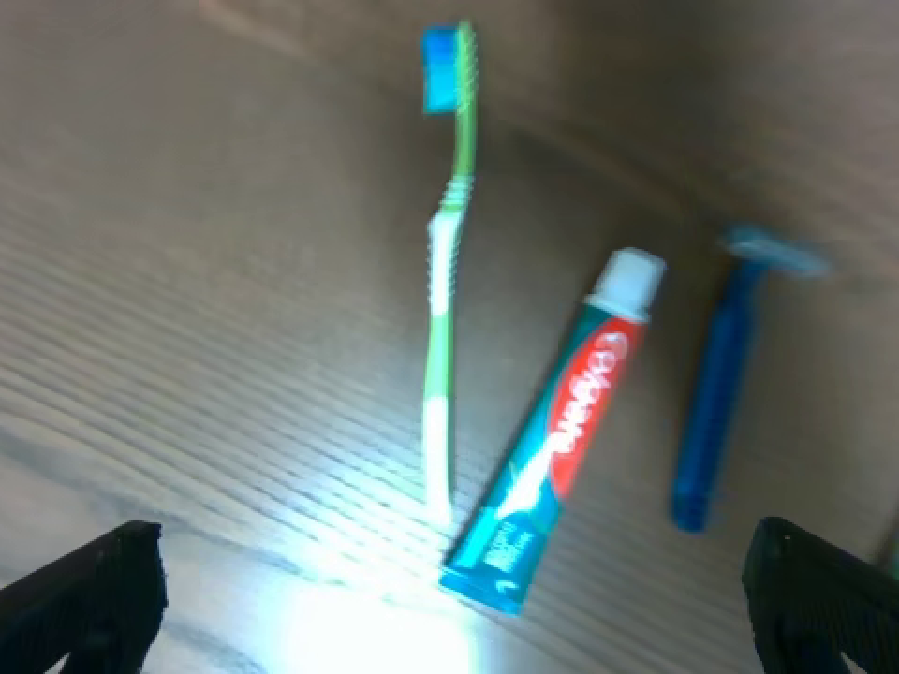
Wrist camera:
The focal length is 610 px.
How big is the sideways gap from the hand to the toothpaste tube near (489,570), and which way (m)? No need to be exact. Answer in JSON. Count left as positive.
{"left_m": -0.02}

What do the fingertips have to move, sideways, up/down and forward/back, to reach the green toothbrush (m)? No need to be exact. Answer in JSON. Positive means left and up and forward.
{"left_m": 0.00, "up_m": 0.07, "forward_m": 0.18}

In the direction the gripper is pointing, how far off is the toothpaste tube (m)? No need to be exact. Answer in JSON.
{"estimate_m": 0.10}

